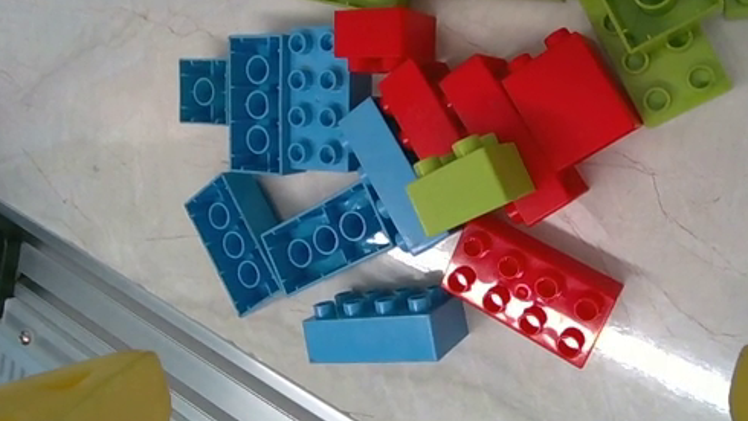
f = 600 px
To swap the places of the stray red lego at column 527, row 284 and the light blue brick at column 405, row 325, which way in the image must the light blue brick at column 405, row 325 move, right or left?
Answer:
Right.
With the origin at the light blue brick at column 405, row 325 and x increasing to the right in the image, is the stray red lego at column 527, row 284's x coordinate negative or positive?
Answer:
Positive.
